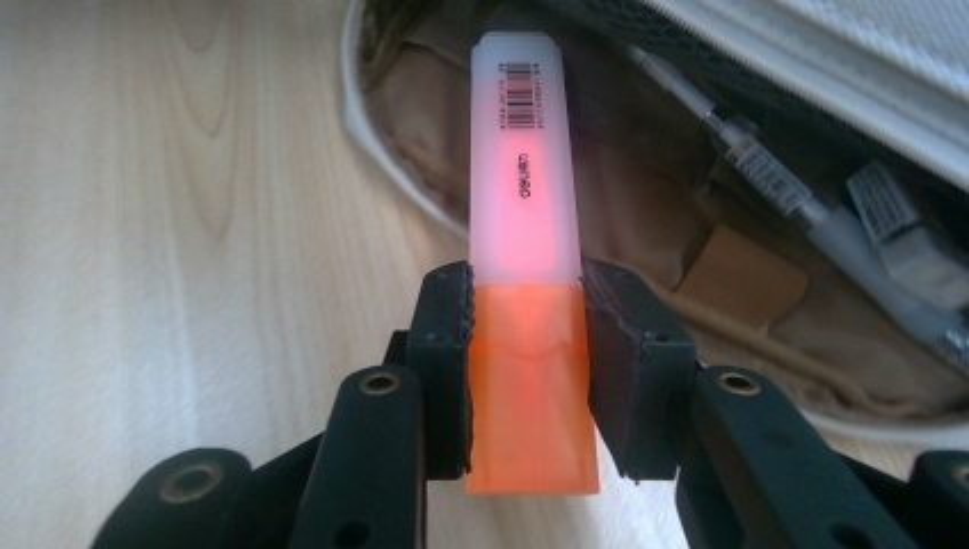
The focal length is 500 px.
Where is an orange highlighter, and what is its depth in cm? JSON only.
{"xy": [533, 449], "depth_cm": 7.8}
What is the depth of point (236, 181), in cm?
15.7
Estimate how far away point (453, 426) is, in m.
0.073
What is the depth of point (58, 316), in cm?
13.9
